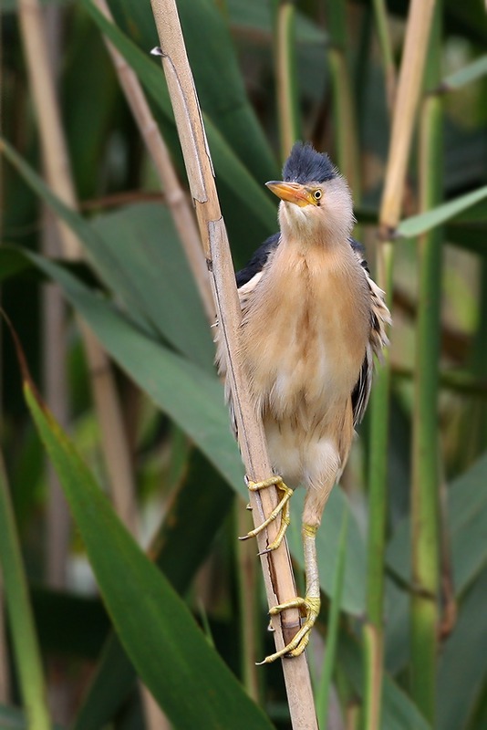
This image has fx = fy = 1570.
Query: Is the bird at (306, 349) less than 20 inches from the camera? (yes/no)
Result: No
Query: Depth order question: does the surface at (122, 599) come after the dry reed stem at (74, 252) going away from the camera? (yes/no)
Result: No
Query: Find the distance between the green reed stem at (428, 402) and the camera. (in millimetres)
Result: Around 953 millimetres.
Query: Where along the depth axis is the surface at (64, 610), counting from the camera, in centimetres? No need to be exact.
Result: Somewhere near 112 centimetres.
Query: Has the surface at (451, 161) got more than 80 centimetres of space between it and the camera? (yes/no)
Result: Yes
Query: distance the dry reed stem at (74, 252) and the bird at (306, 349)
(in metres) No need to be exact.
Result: 0.34 metres
